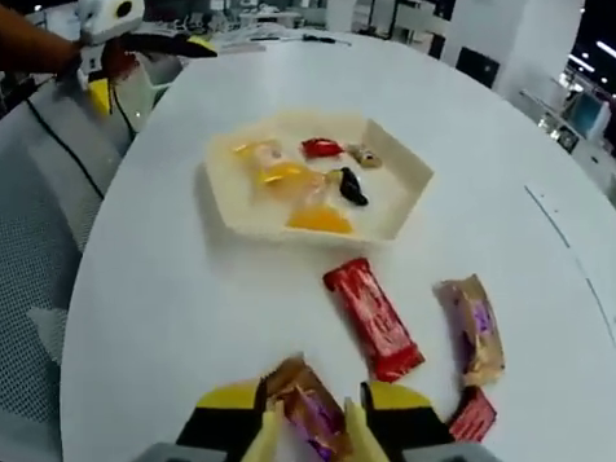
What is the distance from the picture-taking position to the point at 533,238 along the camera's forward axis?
0.817 ft

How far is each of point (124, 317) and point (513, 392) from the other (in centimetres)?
29.5

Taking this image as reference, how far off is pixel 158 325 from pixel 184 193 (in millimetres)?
134

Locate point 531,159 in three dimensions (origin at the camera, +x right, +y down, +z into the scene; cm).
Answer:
(46.8, -17.0, 42.0)

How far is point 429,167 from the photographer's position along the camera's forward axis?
0.24 meters

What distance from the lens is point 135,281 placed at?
0.18m

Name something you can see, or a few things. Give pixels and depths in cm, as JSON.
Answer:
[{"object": "red bar", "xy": [373, 319], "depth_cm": 15.9}, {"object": "small red packet", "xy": [473, 416], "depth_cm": 11.4}, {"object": "beige hexagonal tray", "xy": [225, 212], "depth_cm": 19.9}]

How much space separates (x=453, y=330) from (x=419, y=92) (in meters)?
0.58

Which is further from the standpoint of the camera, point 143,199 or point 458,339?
point 143,199

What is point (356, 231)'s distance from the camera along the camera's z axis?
0.22 metres

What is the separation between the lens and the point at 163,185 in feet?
0.83

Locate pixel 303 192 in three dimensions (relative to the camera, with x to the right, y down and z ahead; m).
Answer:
(-0.004, -0.031, 0.219)

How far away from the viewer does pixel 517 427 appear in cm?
11.3

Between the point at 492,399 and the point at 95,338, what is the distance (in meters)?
0.29

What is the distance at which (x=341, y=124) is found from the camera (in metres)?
0.31

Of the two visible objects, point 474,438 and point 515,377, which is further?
point 515,377

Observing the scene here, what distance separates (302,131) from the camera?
0.31m
